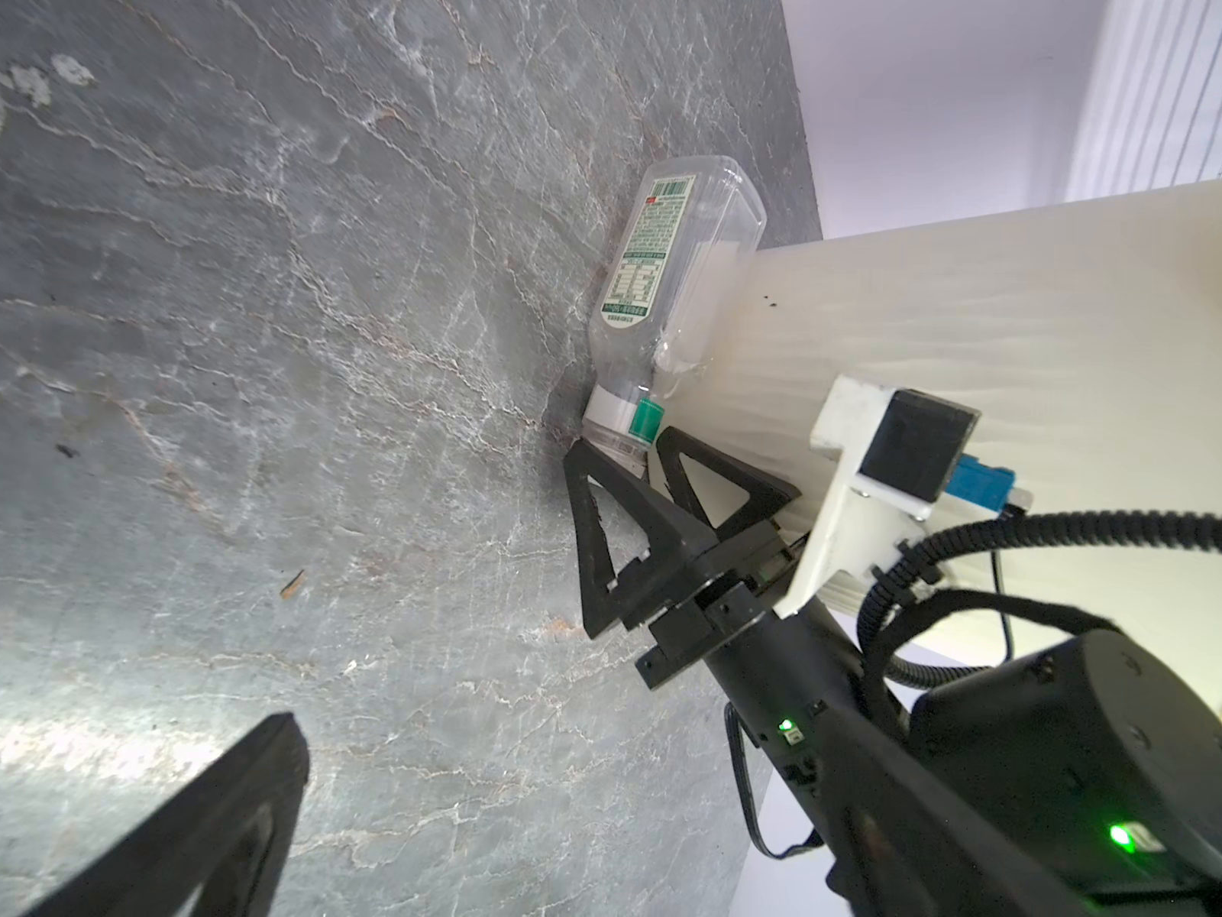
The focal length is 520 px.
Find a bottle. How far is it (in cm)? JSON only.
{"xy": [696, 224], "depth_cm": 25.4}
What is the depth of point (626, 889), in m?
0.441
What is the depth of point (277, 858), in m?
0.088
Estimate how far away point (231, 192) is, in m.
0.154
